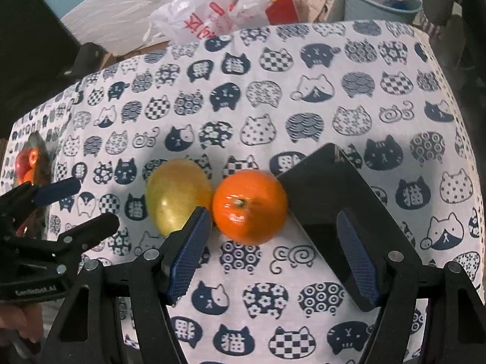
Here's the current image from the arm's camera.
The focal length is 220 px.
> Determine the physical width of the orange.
The orange: about 0.063 meters.
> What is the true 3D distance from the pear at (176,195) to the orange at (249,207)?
My estimate is 0.058 meters.
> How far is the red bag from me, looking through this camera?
Looks like 0.485 meters.
